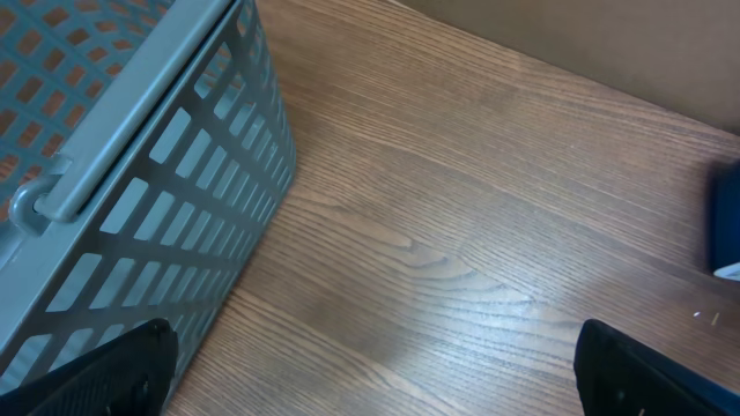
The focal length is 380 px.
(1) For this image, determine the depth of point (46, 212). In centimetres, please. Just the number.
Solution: 11.7
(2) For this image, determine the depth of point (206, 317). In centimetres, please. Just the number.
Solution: 32.1
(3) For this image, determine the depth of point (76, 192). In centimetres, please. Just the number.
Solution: 11.9
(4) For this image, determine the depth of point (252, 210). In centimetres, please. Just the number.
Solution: 31.5
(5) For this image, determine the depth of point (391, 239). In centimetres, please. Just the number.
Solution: 38.9
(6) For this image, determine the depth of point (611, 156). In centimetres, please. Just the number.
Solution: 40.1
